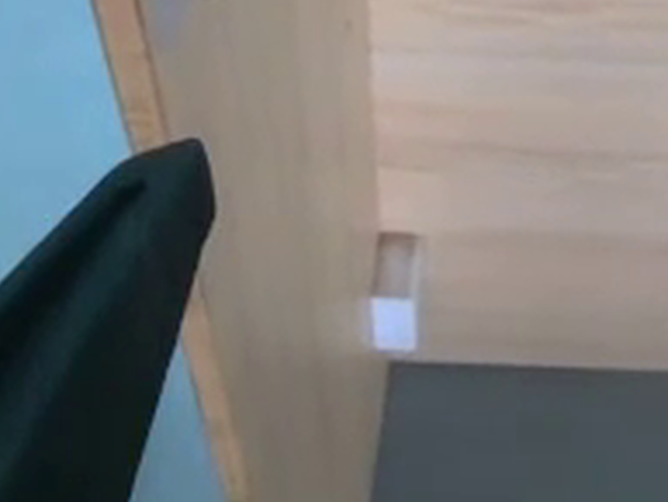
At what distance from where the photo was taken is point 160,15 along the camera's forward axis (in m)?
0.390

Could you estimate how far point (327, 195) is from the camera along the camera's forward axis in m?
0.778

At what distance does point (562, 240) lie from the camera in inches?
43.73

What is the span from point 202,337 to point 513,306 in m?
0.737

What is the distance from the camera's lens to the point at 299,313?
0.695 m

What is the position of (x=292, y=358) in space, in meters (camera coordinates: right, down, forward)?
(-0.020, 0.061, 0.690)

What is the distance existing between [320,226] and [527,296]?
0.471 metres

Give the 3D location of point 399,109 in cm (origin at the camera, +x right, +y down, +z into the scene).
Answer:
(5.9, -12.2, 101.3)

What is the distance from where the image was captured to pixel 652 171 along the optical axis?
1.032 meters

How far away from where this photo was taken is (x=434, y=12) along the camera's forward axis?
937mm

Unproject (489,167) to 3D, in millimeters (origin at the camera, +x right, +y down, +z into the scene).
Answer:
(143, -75, 1054)

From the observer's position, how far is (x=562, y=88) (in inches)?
38.53

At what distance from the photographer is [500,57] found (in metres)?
0.961

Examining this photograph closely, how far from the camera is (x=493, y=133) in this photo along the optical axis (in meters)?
1.022
